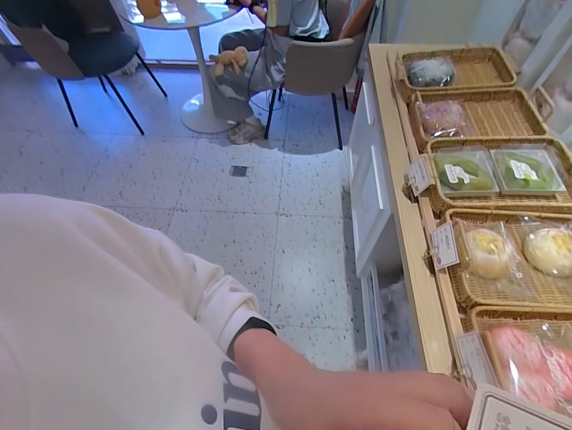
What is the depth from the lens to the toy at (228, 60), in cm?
157.3
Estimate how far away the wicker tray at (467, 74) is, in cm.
90.0
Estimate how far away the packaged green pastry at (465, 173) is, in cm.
67.1
